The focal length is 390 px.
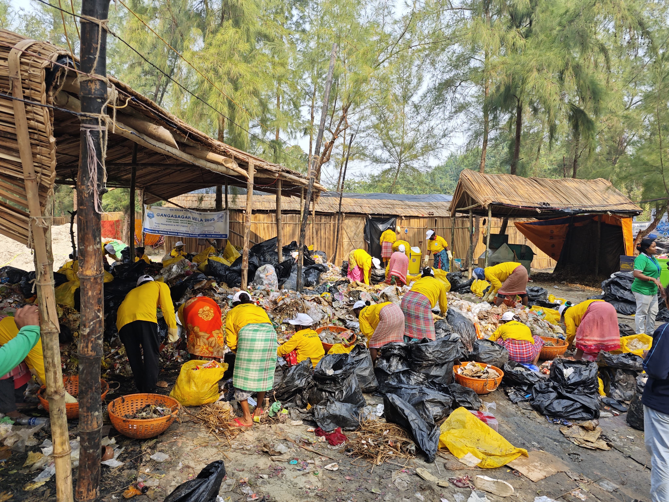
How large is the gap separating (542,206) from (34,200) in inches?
493

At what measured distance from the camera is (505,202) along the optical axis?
11289mm

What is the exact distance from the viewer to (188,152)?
16.7 ft

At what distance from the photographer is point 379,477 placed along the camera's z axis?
3277 mm

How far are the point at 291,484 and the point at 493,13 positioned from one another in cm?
1849

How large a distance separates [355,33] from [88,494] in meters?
12.5

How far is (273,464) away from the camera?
3.37 meters

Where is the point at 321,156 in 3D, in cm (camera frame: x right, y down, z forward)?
(-33, -239, 988)

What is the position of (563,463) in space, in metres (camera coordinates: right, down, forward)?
(2.13, 1.97, 3.61)

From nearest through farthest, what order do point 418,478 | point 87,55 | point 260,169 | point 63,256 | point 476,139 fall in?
point 87,55 → point 418,478 → point 260,169 → point 63,256 → point 476,139

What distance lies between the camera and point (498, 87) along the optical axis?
49.3ft

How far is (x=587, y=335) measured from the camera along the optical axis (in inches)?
214

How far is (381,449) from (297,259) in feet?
20.0

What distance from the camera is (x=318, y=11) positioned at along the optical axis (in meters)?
13.0

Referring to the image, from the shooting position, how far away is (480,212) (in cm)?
1382

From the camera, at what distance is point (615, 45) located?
46.2 ft

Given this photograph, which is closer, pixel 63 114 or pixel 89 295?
pixel 89 295

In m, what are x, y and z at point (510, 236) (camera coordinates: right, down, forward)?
(8.44, -0.71, 18.66)

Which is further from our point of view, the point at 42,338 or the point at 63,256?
the point at 63,256

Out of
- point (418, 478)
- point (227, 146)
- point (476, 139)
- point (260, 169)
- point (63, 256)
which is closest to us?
point (418, 478)

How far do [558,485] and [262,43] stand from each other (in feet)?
44.6

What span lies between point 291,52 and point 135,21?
4.84m

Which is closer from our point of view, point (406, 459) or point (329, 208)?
point (406, 459)
